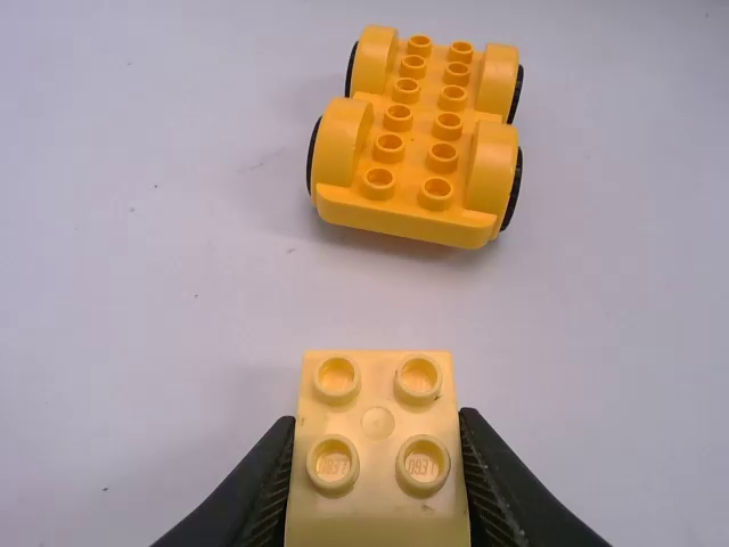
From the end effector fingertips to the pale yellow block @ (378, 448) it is 0.4 inches.
